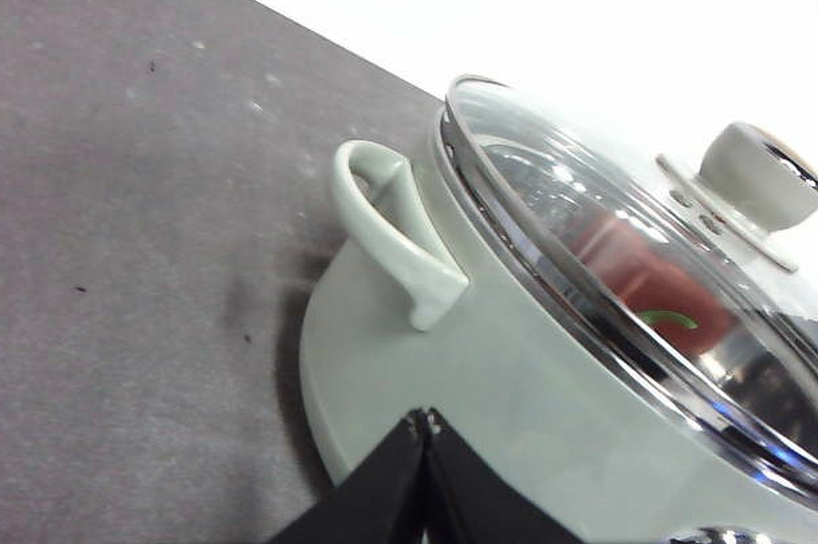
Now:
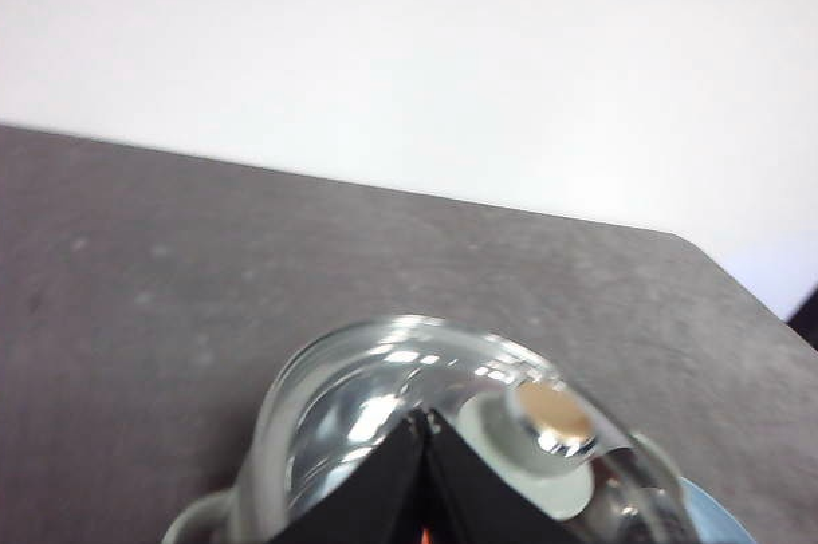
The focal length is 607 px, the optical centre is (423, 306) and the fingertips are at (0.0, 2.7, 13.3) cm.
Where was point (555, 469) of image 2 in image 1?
[795, 206]
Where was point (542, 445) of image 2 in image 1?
[791, 170]
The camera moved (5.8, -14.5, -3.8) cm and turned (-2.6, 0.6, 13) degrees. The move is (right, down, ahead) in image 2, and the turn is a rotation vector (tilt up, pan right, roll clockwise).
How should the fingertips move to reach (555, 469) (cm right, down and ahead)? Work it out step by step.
Match in image 1: (795, 206)
Lens distortion: small
With the camera's turn undone = (795, 206) rotated by (2.6, -0.6, -13) degrees = (755, 97)
Disparity in y = 97 - 469 = -372 px
Pixels from centre = 97 - 306 = -209 px
Depth = (focal length × move down - pixels from centre × move ahead) / disparity = (607 × (-14.5) - (-209) × (-3.8)) / (-372) = (-8801.5 - 794.2) / (-372) = -9595.7 / (-372) = 25.8 cm
Right of the camera = (x - centre x) × depth / focal length = (555 - 423) × 25.8 / 607 = 5.6 cm
Down from the camera = (y - centre y) × depth / focal length = (469 - 306) × 25.8 / 607 = 6.9 cm
Offset = (right, down, depth) - fingertips = (5.6, 6.9, 25.8) - (0.0, 2.7, 13.3) = (5.6, 4.2, 12.5) cm
Would closing now pinch that exact spot? no
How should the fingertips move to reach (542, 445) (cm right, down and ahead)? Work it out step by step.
Match in image 1: (791, 170)
Lens distortion: small
With the camera's turn undone = (791, 170) rotated by (2.6, -0.6, -13) degrees = (744, 62)
Disparity in y = 62 - 445 = -383 px
Pixels from centre = 62 - 306 = -244 px
Depth = (focal length × move down - pixels from centre × move ahead) / disparity = (607 × (-14.5) - (-244) × (-3.8)) / (-383) = (-8801.5 - 927.2) / (-383) = -9728.7 / (-383) = 25.4 cm
Right of the camera = (x - centre x) × depth / focal length = (542 - 423) × 25.4 / 607 = 5.0 cm
Down from the camera = (y - centre y) × depth / focal length = (445 - 306) × 25.4 / 607 = 5.8 cm
Offset = (right, down, depth) - fingertips = (5.0, 5.8, 25.4) - (0.0, 2.7, 13.3) = (5.0, 3.1, 12.1) cm
Would closing now pinch that exact spot? no
